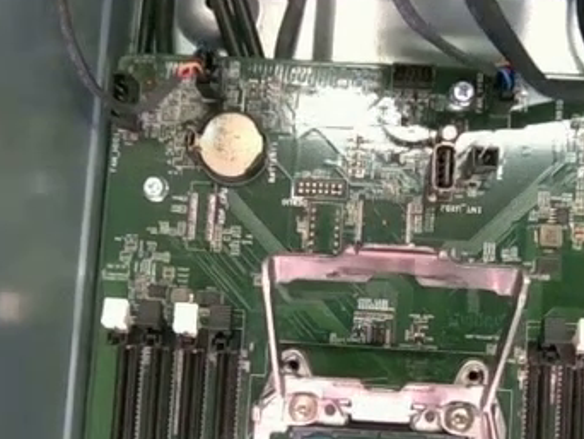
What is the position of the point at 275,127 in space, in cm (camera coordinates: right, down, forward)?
(-0.5, -2.9, 21.8)

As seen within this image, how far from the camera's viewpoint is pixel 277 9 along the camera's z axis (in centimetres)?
24.3

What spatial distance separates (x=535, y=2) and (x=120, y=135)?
0.14m

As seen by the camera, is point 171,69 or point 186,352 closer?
point 186,352

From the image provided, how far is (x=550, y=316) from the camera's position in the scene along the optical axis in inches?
7.69

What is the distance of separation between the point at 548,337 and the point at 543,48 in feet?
0.33

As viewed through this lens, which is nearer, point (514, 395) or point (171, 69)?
point (514, 395)

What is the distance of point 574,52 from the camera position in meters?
0.23

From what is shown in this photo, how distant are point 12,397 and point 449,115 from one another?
0.15 metres

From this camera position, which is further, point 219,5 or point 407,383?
point 219,5

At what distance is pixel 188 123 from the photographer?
0.22m

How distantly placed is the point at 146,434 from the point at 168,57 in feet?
0.39

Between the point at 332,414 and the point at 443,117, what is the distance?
0.10 meters

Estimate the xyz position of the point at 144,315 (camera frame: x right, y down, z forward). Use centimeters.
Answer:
(-4.2, 2.7, 19.4)

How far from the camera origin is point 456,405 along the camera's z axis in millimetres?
192

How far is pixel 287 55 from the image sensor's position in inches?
9.23

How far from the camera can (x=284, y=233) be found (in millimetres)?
212

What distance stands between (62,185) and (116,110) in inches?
1.08

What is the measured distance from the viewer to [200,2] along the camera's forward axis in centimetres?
24.4

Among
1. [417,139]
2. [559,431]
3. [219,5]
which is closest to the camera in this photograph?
[559,431]

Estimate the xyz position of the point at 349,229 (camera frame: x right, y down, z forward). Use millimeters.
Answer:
(18, 3, 210)

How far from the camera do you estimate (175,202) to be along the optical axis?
0.713 ft

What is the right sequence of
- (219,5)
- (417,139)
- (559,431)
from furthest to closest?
(219,5), (417,139), (559,431)
